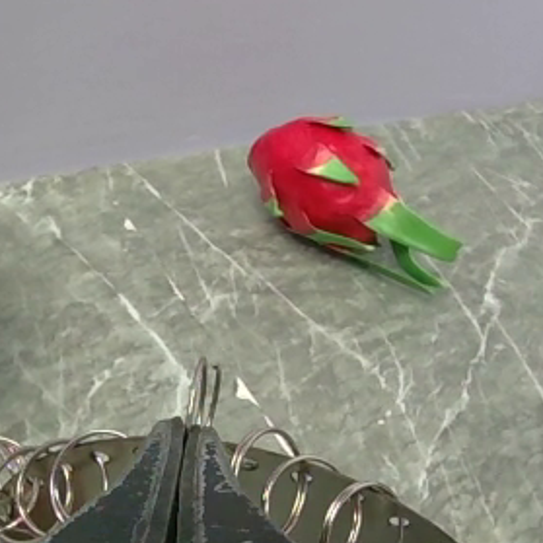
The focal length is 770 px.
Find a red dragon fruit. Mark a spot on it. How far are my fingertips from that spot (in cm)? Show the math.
Where the fingertips would meet: pixel (189, 442), depth ≈ 14.9 cm
Red dragon fruit: pixel (329, 181), depth ≈ 56.6 cm
Ahead = object depth - fingertip depth = 56.6 - 14.9 = 41.7 cm
Right of the fingertips ≈ 8.8 cm
Down from the fingertips ≈ -14.3 cm
Total distance = sqrt(ahead^2 + right^2 + down^2) = sqrt(41.7^2 + 8.8^2 + (-14.3)^2) = 45.0 cm
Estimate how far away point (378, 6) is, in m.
0.699
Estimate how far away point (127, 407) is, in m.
0.479
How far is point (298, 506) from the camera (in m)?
0.432
